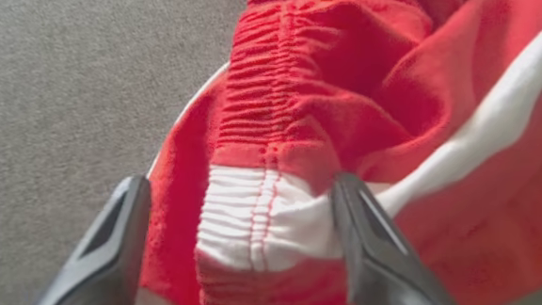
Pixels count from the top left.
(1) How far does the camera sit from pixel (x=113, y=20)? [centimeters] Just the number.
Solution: 17.0
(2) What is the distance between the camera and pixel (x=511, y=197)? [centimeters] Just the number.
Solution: 13.2
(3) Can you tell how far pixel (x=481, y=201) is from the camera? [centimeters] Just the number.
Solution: 12.3
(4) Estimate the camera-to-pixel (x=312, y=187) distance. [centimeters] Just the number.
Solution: 10.5
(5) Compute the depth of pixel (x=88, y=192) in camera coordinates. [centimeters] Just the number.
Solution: 14.1
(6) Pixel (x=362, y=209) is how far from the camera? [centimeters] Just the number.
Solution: 9.4
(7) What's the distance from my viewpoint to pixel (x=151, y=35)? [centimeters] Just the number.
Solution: 17.2
